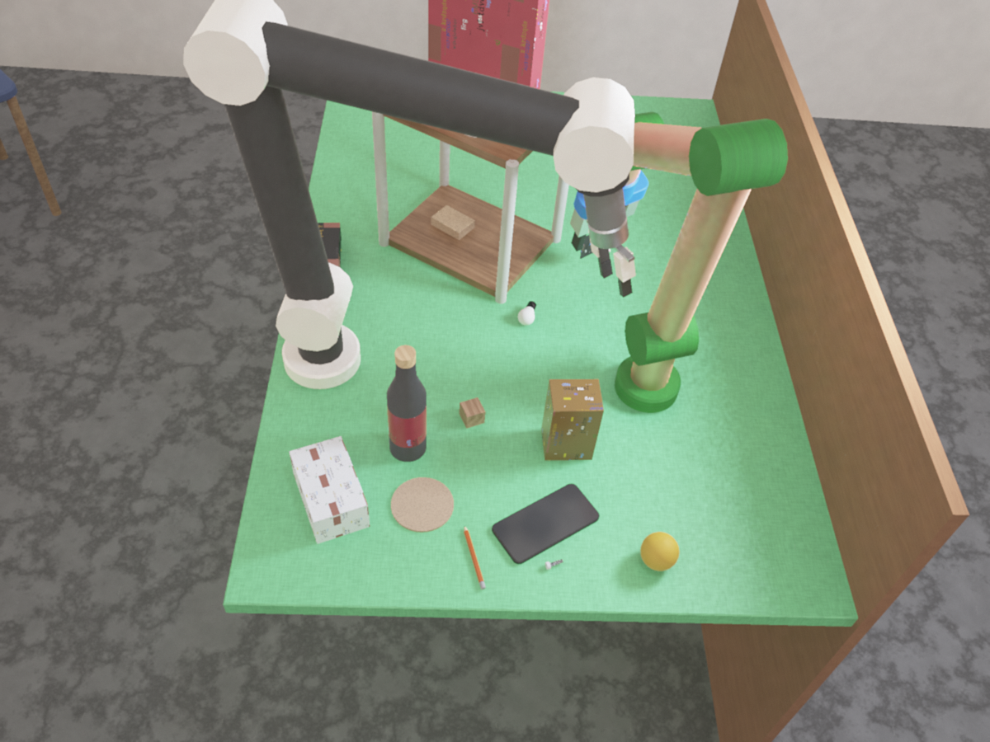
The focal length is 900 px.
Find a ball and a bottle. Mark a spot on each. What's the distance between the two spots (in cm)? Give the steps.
Ball: pixel (659, 551), depth ≈ 131.0 cm
Bottle: pixel (407, 409), depth ≈ 134.3 cm
Offset in the image plane ≈ 42.2 cm
Depth offset = 134.3 - 131.0 = 3.3 cm
Straight-line distance = √(offset in the image plane² + depth offset²) = √(42.2² + 3.3²) = 42.3 cm
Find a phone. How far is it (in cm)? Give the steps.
Location: (544, 523)
Edges: (502, 546), (587, 499)
Apparent span = √((587 - 502)² + (546 - 499)²) = 97 px
Actual span ≈ 15.7 cm
Distance = focal length × actual span / apparent span = 900 × 15.7 / 97 = 145.7 cm
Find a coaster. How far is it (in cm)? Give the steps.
Location: (421, 504)
Edges: (391, 504), (453, 504)
Apparent span = 453 - 391 = 62 px
Actual span ≈ 9.5 cm
Distance = focal length × actual span / apparent span = 900 × 9.5 / 62 = 137.9 cm
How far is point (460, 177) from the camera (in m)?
1.93
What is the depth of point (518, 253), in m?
1.76
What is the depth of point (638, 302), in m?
1.71
